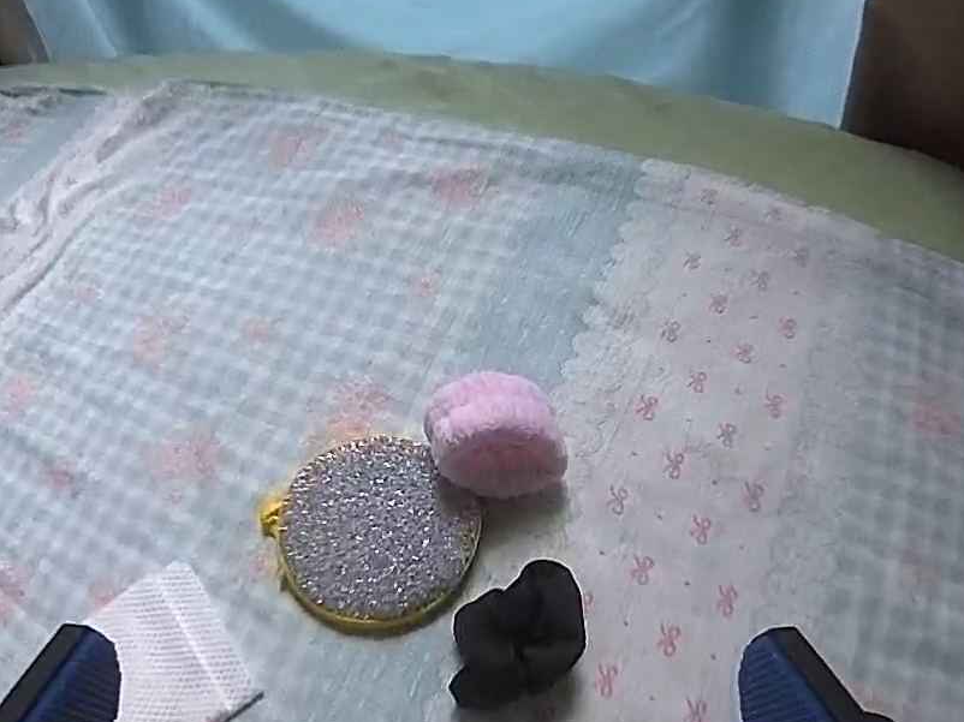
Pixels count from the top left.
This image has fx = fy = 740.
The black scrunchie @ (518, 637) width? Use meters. 0.072 meters
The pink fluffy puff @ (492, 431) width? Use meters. 0.064 meters
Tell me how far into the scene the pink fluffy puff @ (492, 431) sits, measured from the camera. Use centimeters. 35.8 centimeters
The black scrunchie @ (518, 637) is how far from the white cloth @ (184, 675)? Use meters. 0.180 meters
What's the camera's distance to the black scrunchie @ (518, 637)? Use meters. 0.323 meters
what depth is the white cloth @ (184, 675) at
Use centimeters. 36.5 centimeters
